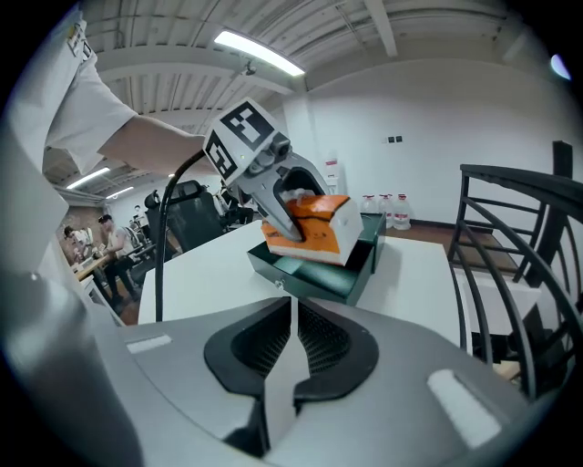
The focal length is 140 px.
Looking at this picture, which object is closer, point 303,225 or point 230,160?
point 230,160

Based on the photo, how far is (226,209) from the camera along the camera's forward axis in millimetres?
2558

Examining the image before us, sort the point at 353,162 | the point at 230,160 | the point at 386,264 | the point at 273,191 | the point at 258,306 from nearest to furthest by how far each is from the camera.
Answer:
1. the point at 258,306
2. the point at 230,160
3. the point at 273,191
4. the point at 386,264
5. the point at 353,162

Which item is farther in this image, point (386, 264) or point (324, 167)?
point (324, 167)

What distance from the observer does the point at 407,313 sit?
163mm

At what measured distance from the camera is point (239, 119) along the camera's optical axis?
12.4cm

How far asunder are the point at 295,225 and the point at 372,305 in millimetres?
191

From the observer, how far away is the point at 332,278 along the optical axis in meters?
0.275

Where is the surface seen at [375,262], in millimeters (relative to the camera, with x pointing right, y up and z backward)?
(177, -67, -264)

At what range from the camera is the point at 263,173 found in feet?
0.537

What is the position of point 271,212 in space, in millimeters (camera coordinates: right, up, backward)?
(-26, 22, -166)

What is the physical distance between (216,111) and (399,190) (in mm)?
3947

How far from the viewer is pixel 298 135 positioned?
2519 millimetres

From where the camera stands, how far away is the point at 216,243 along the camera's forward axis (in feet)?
1.907

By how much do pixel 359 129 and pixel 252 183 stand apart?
9.053 feet

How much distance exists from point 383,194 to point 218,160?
270.2 cm

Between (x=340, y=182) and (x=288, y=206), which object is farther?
(x=340, y=182)

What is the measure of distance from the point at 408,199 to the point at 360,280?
2634mm

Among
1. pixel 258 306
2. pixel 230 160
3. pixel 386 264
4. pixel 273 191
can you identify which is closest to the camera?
pixel 258 306

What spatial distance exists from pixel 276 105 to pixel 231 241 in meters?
3.554

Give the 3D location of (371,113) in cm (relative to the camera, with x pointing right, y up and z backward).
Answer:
(133.0, 199.0, -172.1)

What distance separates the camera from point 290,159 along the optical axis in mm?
191

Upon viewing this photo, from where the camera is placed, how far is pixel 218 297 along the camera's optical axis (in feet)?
0.903
